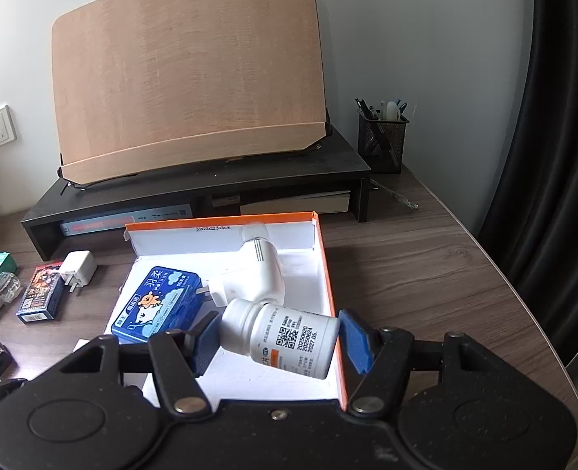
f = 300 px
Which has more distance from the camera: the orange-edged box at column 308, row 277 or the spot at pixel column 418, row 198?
spot at pixel column 418, row 198
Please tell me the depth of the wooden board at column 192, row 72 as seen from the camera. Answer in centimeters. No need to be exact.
34
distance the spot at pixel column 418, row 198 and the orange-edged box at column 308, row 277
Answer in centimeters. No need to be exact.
25
